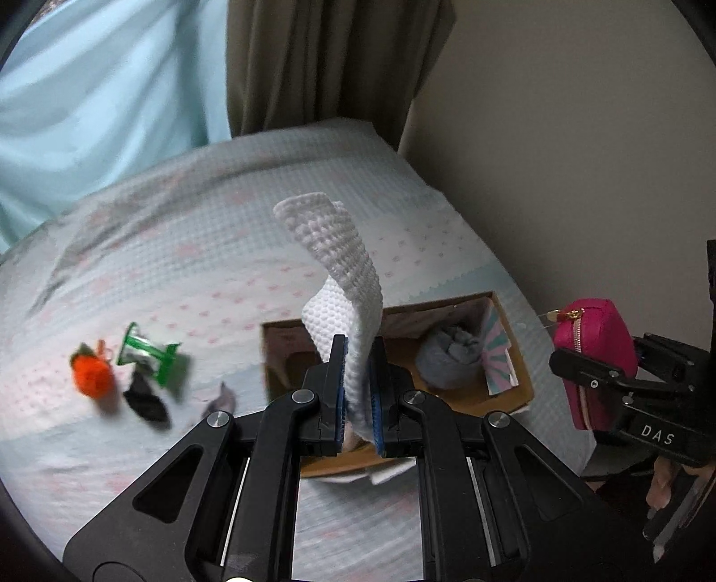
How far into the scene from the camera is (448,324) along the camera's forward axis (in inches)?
14.61

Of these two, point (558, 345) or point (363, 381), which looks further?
point (558, 345)

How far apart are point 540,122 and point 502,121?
0.102 metres

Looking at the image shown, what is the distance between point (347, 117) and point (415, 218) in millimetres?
460

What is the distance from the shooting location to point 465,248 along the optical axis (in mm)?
533

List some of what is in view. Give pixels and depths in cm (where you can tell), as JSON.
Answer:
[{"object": "cardboard box", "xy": [514, 353], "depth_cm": 31.1}, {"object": "wall", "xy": [581, 134]}, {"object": "green wrapper", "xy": [150, 353], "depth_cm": 28.3}, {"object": "orange fuzzy toy", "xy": [91, 374]}, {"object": "white waffle cloth", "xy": [345, 287]}, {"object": "bed", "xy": [201, 267], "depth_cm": 40.9}]

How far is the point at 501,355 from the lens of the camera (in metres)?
0.334

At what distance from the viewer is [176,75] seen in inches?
19.13

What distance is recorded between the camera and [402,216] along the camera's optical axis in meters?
0.545

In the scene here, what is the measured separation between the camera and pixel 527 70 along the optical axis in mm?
384

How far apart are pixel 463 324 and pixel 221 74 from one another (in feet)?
2.772

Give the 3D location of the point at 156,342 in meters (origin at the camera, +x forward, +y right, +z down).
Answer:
(0.328, -0.309, 0.099)

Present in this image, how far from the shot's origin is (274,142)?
1.796 feet

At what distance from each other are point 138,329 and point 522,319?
0.675 meters

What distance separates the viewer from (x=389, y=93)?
707mm

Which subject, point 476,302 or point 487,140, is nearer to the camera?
point 476,302

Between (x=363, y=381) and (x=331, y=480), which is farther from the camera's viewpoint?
(x=331, y=480)

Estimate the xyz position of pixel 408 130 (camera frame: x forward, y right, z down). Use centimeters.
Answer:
(78.1, 15.6, -47.0)
